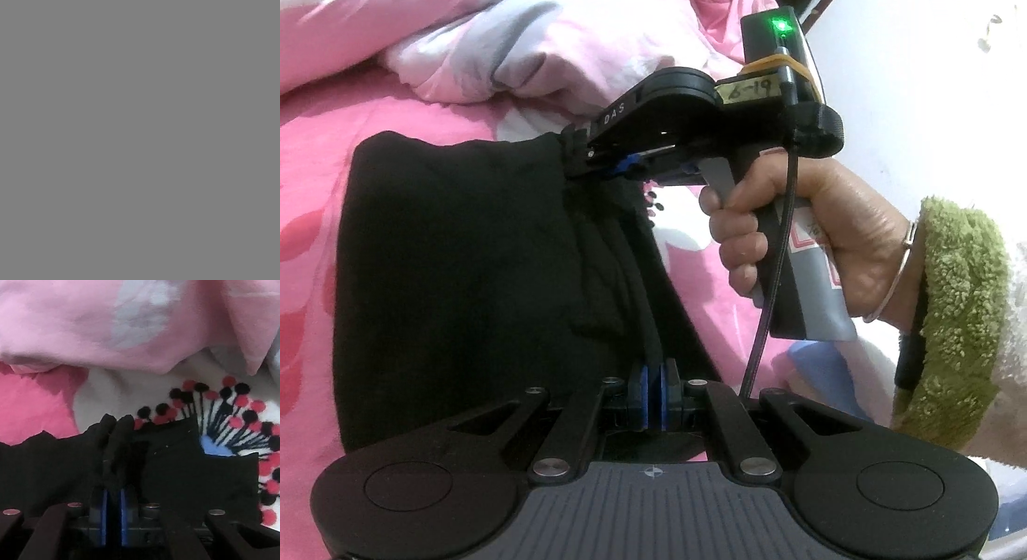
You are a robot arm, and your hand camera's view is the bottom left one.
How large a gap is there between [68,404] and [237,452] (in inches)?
6.11

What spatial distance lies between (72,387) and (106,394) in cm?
4.1

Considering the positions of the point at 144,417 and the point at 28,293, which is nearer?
the point at 28,293

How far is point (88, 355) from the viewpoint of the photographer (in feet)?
0.48

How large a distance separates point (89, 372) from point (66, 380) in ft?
0.09

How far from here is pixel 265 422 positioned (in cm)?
19.1

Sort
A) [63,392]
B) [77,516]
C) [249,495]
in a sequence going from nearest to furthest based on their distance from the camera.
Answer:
[77,516], [249,495], [63,392]

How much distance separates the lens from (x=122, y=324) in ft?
0.46

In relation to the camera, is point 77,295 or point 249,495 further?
point 249,495

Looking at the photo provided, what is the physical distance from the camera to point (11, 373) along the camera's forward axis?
31.9cm

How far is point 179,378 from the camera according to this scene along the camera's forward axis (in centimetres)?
23.2

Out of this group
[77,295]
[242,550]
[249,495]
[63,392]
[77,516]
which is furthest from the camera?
[63,392]

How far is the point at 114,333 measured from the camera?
144mm

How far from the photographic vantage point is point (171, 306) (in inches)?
5.33

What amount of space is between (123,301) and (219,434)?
114 millimetres

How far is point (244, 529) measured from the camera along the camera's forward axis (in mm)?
82

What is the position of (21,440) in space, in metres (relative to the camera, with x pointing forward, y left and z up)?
(0.263, 0.113, -0.020)

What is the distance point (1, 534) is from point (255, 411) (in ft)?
0.59

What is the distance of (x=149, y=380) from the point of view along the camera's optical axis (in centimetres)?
24.1

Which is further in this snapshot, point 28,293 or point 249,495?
point 249,495

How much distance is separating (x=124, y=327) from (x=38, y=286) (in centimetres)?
5.2

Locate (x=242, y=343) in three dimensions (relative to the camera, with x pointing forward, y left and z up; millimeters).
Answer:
(162, -61, 45)

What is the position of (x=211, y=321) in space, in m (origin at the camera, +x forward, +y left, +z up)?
(0.150, -0.040, 0.053)
